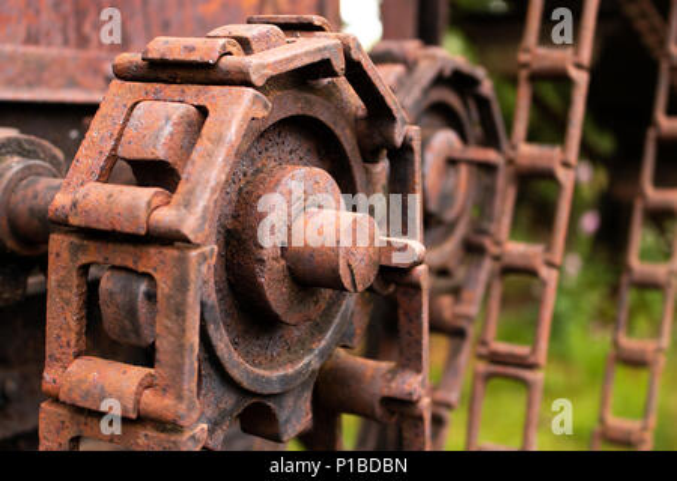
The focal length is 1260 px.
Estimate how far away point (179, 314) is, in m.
0.45
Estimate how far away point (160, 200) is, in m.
0.46
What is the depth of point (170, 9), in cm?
68.4
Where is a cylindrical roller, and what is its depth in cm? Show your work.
Pixel: (334, 250)
Endpoints: (286, 248), (378, 254)
Apparent size = sqrt((378 - 286)^2 + (254 - 248)^2) = 92 px
Actual size: about 3.6 cm
Depth = focal length * actual size / apparent size = 1260 * 3.6 / 92 = 49.3 cm
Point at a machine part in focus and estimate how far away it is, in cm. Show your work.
Pixel: (215, 254)
Endpoints: (161, 447), (315, 17)
Apparent size = sqrt((315 - 161)^2 + (447 - 17)^2) = 457 px
Actual size: about 17.8 cm
Depth = focal length * actual size / apparent size = 1260 * 17.8 / 457 = 49.1 cm
